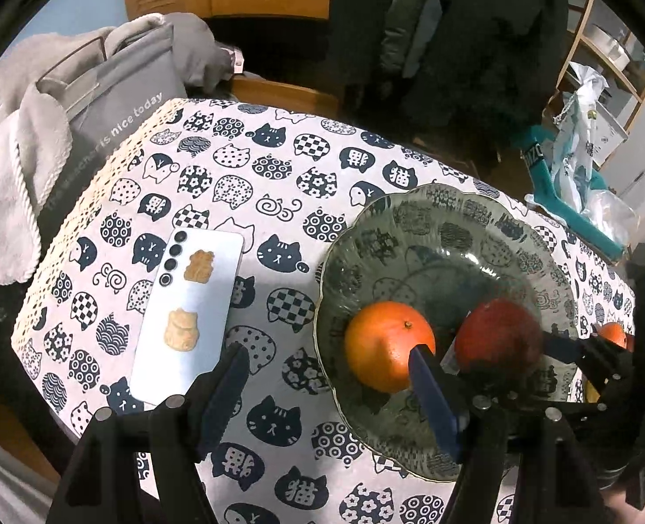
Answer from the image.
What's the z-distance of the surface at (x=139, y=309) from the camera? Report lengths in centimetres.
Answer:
Maybe 19.8 centimetres.
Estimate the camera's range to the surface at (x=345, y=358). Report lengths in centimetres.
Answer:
It's 17.6 centimetres away.
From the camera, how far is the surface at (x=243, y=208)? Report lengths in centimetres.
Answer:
The camera is 25.5 centimetres from the surface at (x=243, y=208).
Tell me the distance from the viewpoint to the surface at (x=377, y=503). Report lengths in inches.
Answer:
That's 5.5 inches.
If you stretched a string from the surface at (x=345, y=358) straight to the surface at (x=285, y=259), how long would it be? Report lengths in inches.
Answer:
I'd say 4.2 inches.
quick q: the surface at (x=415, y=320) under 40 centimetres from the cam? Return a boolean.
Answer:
True
